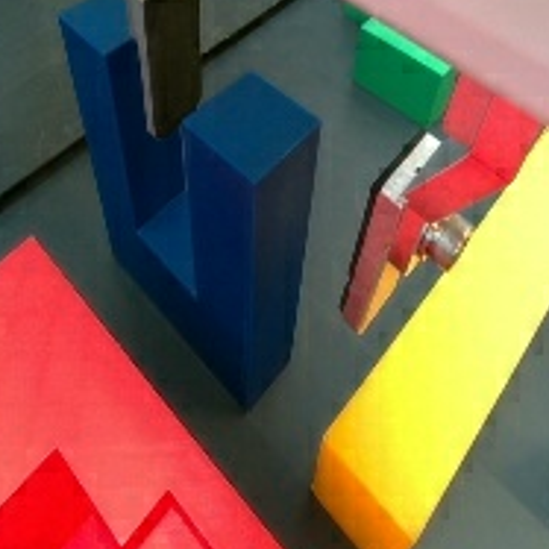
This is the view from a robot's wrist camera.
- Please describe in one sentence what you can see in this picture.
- Brightly coloured blocks and pieces in blue, red, yellow and green sit on a dark grey surface, with a dark finger reaching in at the top and a shiny metallic piece on the right.
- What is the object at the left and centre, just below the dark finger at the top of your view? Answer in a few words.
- A blue U-shaped block
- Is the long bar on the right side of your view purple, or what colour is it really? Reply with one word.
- Yellow
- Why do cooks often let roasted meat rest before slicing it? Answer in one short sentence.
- Resting helps the meat keep more of its juices when it is cut.
- Range to the long yellow bar at (465, 350)?
- 18.2 cm
- Is the red board at (39, 409) farther from the camera than the point at (16, 221), or is it the other way around?
- the point at (16, 221)
- How much distance separates the camera from the point at (86, 118)?
- 18.4 cm
